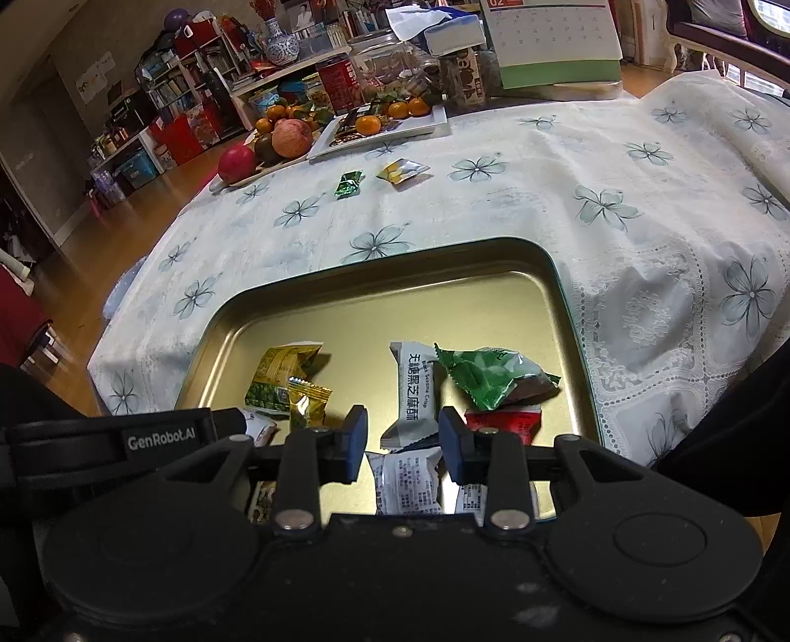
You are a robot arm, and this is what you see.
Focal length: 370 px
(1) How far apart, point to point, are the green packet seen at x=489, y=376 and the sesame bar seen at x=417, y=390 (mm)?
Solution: 45 mm.
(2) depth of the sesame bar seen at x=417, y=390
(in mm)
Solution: 227 mm.
